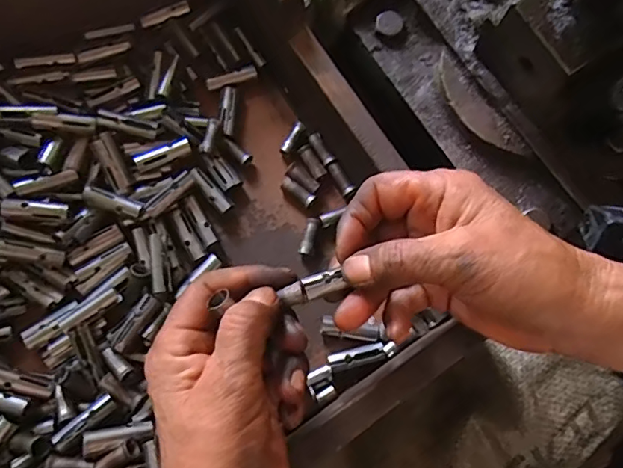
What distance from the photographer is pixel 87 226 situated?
324 millimetres

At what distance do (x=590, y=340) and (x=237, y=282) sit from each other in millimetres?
164

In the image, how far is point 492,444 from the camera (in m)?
0.328

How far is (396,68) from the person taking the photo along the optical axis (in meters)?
0.355

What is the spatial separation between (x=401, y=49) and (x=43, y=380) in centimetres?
31.2

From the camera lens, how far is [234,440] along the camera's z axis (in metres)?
0.205

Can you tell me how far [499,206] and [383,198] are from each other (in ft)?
0.184

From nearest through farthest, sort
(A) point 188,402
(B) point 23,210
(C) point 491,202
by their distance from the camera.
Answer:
(A) point 188,402 → (C) point 491,202 → (B) point 23,210

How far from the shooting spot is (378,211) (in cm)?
26.6

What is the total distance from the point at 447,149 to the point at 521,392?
16.4 centimetres

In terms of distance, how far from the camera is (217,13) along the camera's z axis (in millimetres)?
381

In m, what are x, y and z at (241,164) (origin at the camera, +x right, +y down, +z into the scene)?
(-0.048, -0.048, 0.356)

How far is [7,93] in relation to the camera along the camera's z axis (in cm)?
32.5

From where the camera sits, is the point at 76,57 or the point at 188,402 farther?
the point at 76,57

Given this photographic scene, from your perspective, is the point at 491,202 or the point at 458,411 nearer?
the point at 491,202

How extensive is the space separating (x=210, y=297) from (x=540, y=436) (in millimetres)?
228

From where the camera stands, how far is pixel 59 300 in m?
0.321

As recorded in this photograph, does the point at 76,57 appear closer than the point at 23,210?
No

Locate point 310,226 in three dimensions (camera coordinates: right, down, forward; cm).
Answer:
(-0.1, -0.5, 34.7)

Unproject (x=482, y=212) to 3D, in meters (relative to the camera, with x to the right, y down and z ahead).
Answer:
(0.078, -0.010, 0.237)

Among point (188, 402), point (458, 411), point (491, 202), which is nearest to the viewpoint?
point (188, 402)

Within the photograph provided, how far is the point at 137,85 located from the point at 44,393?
202mm

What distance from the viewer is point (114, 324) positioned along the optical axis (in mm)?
322
